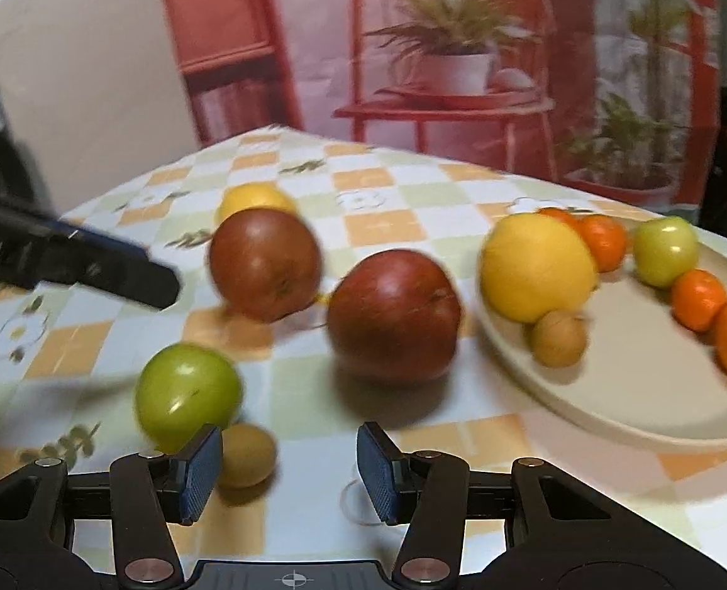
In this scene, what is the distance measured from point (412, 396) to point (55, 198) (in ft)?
4.616

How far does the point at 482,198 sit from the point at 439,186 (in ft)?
0.147

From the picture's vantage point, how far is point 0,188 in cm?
97.7

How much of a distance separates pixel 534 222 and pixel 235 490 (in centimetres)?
18.8

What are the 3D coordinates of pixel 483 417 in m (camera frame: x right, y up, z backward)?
(0.054, -0.053, -0.200)

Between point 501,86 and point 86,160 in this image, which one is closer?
point 501,86

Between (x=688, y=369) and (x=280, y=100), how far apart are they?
2.716 feet

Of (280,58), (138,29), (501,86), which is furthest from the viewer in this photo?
(138,29)

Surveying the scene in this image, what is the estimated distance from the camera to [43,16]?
884mm

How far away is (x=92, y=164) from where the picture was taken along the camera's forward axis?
1155mm

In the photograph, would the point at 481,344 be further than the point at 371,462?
Yes

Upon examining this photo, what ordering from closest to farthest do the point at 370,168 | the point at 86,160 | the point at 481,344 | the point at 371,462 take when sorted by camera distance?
the point at 371,462
the point at 481,344
the point at 370,168
the point at 86,160

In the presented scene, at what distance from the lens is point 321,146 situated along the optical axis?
0.561 metres

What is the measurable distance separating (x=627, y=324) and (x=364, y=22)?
764 millimetres

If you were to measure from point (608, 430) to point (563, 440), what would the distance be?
0.074 feet

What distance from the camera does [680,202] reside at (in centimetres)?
101.9

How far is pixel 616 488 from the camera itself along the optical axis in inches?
6.28

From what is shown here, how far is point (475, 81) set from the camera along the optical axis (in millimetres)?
854

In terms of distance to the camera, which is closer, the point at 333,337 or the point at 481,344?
the point at 333,337

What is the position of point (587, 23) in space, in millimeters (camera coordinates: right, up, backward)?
(494, 566, -785)

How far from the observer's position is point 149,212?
1.438ft

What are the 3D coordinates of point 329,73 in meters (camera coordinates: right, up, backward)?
(-0.051, 0.423, -0.827)

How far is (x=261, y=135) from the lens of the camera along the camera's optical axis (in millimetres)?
641
